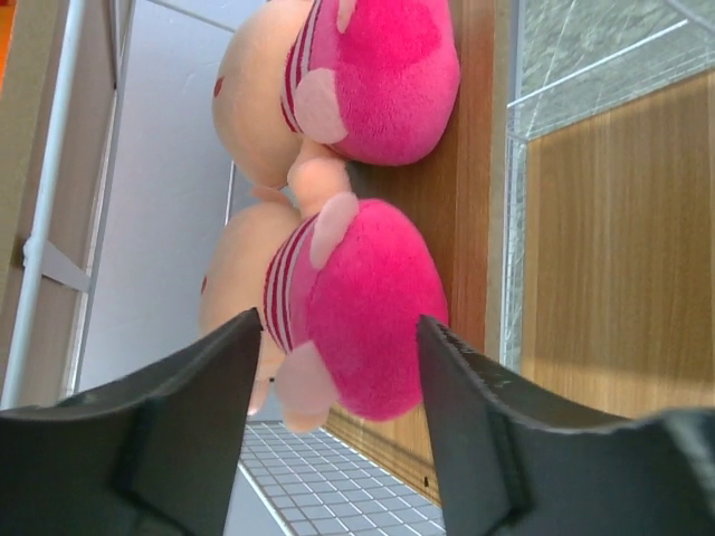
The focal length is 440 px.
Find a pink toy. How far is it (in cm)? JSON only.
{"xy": [371, 86], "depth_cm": 17.7}
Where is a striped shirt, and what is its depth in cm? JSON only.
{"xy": [282, 296], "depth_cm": 18.2}
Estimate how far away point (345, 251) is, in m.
0.167
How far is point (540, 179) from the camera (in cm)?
45.5
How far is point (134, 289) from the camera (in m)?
0.693
